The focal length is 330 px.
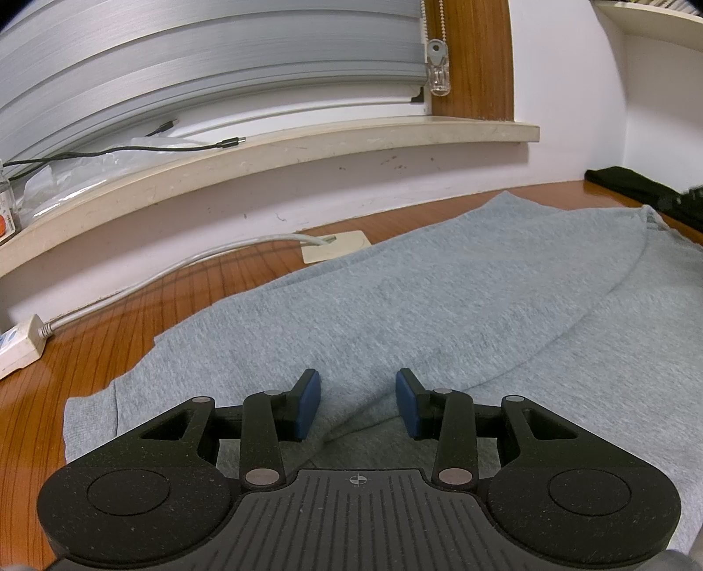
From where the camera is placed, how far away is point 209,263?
319 millimetres

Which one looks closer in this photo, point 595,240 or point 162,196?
point 162,196

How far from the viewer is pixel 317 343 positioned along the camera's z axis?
0.182 meters

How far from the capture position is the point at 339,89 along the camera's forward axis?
0.381m

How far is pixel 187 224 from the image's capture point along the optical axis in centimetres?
30.2

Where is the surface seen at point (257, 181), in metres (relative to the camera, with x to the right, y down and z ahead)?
(-0.106, -0.124, 0.318)

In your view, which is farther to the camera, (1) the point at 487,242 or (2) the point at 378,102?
(2) the point at 378,102

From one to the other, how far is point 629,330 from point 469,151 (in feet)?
1.106

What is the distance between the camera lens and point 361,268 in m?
0.245

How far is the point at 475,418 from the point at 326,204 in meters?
0.319

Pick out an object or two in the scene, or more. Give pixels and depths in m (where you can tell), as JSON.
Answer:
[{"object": "light grey garment", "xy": [439, 285], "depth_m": 0.227}, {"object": "window sill", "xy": [307, 145]}, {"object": "wooden table", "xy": [110, 329], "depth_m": 0.235}, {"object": "white power strip", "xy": [17, 347]}, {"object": "black garment", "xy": [637, 189]}]

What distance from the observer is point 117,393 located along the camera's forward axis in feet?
0.509

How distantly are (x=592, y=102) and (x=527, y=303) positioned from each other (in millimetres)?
666

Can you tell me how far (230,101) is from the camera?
32.7 centimetres

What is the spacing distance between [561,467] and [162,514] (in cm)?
8.3

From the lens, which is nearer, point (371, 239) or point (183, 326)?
point (183, 326)

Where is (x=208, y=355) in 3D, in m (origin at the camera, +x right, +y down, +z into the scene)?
(-0.084, 0.031, 0.169)

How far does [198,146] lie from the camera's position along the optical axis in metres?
0.277
